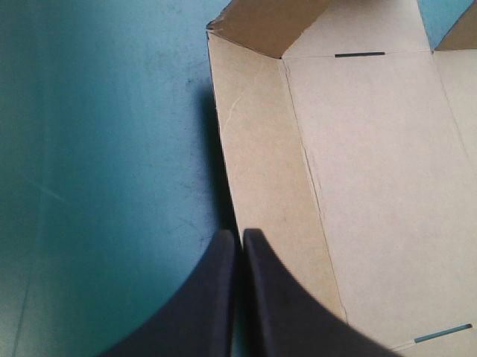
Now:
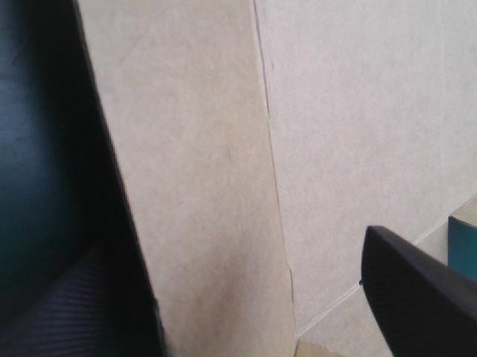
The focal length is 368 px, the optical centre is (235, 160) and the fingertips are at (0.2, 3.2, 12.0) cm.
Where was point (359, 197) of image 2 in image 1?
[403, 272]
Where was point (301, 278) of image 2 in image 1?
[355, 318]
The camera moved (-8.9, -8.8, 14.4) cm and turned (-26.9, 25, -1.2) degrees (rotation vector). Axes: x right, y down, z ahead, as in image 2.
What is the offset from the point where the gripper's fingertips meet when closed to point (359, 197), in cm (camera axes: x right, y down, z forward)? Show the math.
Same point in image 1: (403, 272)
Lens distortion: small
Without the rotation = (403, 272) rotated by (26.9, -25, 1.2) degrees = (227, 92)
Disparity in x = 227 - 359 = -132 px
Pixels from centre = 227 - 235 = -8 px
Depth = (focal length × move right - pixels from centre × move ahead) / disparity = (368 × (-8.9) - (-8) × 14.4) / (-132) = (-3275.2 - (-115.2)) / (-132) = -3160 / (-132) = 23.9 cm
Right of the camera = (x - centre x) × depth / focal length = (359 - 235) × 23.9 / 368 = 8.1 cm
Down from the camera = (y - centre y) × depth / focal length = (197 - 160) × 23.9 / 368 = 2.4 cm
Offset = (right, down, depth) - fingertips = (8.1, 2.4, 23.9) - (0.2, 3.2, 12.0) = (7.9, -0.8, 11.9) cm
Between the fingers? no
